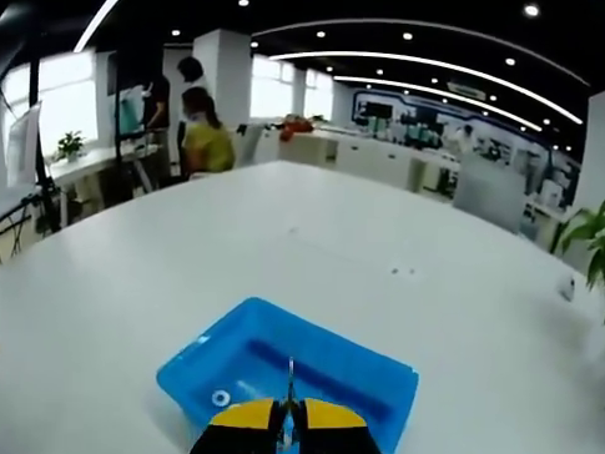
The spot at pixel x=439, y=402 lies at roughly 18.9 centimeters from the camera.
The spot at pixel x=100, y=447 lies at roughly 10.7 centimeters from the camera.
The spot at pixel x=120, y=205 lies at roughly 59.6 centimeters from the camera.
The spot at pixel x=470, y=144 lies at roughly 420.2 centimeters from the camera.
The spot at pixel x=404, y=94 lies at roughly 545.8 centimeters from the camera.
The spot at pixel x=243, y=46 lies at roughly 346.7 centimeters from the camera.
